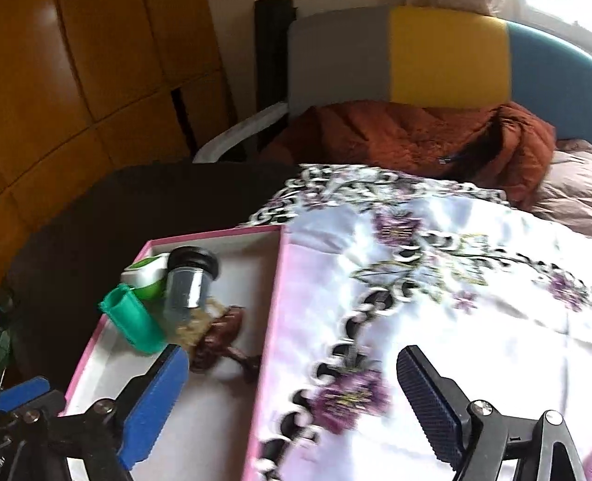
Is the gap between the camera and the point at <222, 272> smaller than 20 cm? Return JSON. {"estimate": false}
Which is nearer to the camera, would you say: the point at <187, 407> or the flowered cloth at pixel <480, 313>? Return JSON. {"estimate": "point at <187, 407>"}
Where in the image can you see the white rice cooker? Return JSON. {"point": null}
